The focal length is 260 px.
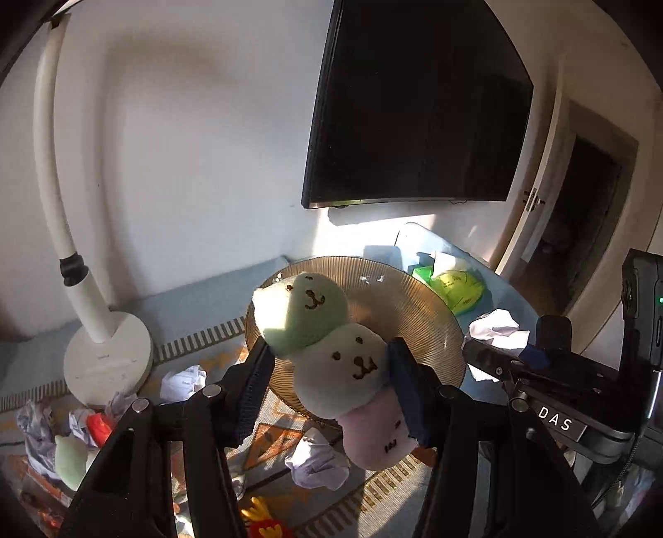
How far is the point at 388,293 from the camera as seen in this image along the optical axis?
383 millimetres

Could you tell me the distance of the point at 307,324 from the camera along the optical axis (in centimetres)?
10.9

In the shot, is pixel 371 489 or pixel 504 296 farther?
pixel 504 296

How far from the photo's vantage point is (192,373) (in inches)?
8.93

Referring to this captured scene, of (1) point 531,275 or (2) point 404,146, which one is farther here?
(1) point 531,275

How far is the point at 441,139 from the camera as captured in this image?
379mm

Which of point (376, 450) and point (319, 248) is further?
point (319, 248)

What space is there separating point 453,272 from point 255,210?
1.165 ft

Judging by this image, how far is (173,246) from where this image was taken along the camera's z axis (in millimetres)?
323

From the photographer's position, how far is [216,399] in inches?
2.70

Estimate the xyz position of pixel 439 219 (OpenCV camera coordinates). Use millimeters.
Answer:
(365, -187, 774)

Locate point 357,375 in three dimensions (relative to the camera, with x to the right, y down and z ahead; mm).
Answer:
(12, 41, 99)

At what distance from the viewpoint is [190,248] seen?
1.128 ft

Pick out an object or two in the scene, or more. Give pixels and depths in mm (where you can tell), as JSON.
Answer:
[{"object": "soft plush toy", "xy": [331, 364], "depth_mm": 100}, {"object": "white desk lamp", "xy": [105, 360]}]

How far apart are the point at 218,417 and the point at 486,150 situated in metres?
0.72

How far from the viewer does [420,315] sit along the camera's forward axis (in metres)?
0.35

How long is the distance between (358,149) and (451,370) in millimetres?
295

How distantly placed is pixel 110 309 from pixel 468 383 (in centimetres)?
56.1
